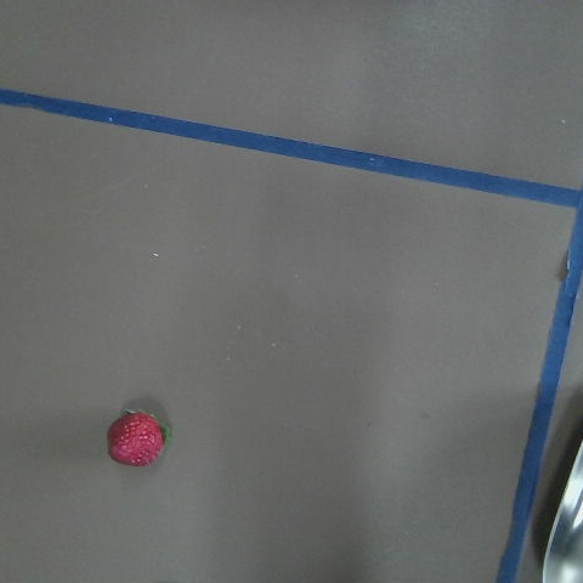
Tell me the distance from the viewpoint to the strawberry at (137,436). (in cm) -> About 31.8 cm.
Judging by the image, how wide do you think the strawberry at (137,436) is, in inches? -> About 1.3 in.
